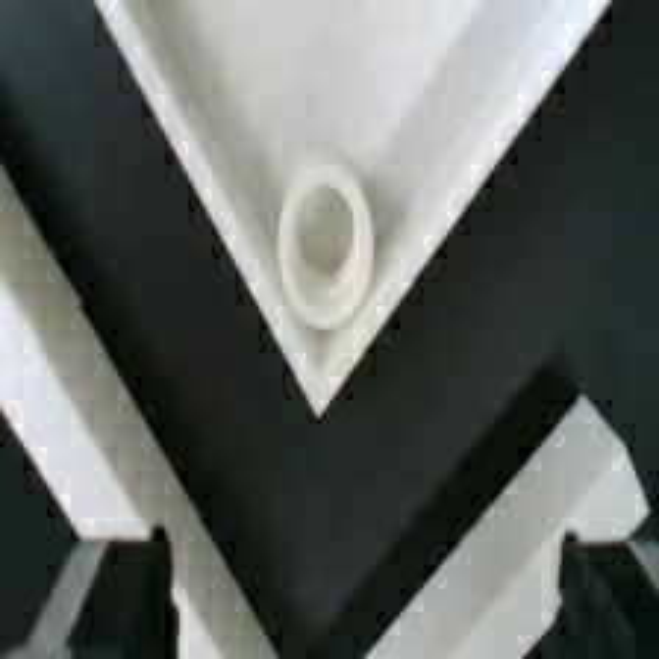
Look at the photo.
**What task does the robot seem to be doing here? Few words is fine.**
Probably assembling white parts

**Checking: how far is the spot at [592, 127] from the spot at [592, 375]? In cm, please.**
6.0

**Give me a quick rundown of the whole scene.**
Pale parts sit on a dark, plain surface, seen from above. A white tray-like piece with a raised rim points its corner down toward the middle, with a round hollow ring sitting inside that corner. Long pale pieces lie along the lower left and lower right, and dark gripper fingertips show at the bottom corners.

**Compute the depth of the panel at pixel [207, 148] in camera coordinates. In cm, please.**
16.2

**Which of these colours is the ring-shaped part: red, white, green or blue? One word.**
White

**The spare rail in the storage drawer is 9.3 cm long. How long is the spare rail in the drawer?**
9.3 cm

